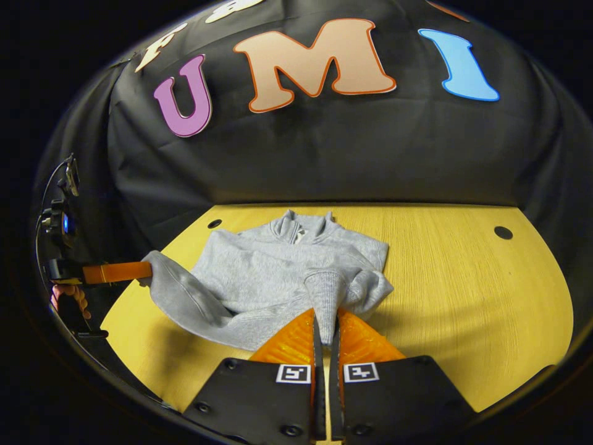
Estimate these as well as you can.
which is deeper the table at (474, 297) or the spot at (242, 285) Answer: The more distant is the spot at (242, 285).
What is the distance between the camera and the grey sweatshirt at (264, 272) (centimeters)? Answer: I'd say 34.0 centimeters.
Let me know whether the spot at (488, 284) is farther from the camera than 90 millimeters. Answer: Yes
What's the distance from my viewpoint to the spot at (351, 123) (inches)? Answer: It's about 15.6 inches away.
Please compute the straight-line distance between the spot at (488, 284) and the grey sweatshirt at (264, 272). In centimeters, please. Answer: Close to 39.7 centimeters.
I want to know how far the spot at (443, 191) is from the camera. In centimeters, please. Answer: 40.9 centimeters from the camera.
